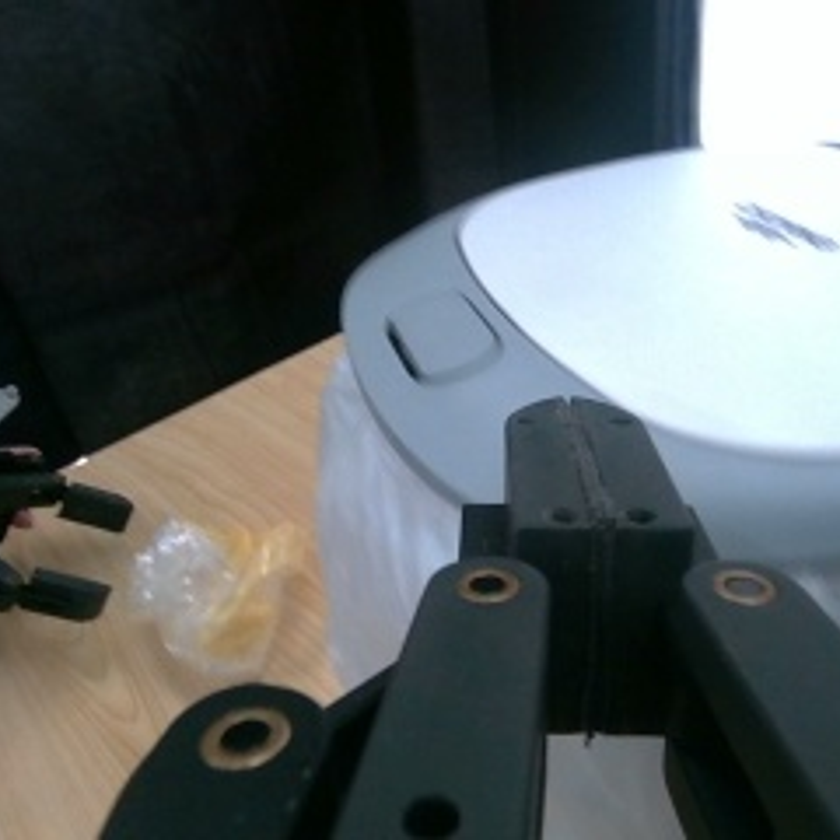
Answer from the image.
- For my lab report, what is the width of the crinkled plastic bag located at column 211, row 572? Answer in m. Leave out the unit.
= 0.089
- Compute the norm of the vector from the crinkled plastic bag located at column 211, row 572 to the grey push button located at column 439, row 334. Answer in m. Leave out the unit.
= 0.322
